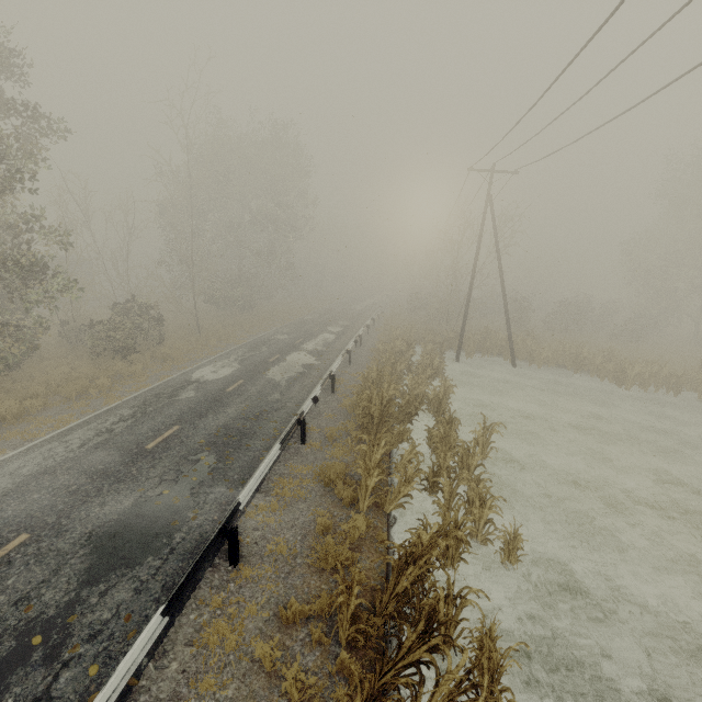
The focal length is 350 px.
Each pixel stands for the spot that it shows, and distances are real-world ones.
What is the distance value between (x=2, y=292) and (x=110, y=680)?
21.5 metres

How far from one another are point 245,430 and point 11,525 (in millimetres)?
5958

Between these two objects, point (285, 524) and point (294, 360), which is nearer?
point (285, 524)

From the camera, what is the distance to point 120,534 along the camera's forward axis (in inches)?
290

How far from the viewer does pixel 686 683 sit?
5.90m

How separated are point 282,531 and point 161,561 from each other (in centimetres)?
242

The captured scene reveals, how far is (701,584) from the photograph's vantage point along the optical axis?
789cm

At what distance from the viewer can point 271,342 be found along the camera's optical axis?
82.4 feet

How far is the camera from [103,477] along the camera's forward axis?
9133 millimetres

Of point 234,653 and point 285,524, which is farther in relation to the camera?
point 285,524

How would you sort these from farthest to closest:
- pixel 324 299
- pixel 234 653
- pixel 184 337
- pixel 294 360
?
1. pixel 324 299
2. pixel 184 337
3. pixel 294 360
4. pixel 234 653

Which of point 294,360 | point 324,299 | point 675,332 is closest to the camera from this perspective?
point 294,360

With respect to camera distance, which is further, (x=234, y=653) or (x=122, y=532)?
(x=122, y=532)

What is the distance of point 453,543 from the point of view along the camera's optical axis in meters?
6.98

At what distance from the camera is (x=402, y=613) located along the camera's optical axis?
6.29 m

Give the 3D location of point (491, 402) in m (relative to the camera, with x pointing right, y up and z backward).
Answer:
(7.21, -2.61, -17.95)

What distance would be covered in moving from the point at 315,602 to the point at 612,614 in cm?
599

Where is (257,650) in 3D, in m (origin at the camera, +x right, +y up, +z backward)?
(-1.37, -4.37, -5.11)

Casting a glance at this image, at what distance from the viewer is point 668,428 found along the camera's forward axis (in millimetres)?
15633

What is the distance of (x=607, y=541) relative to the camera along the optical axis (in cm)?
903
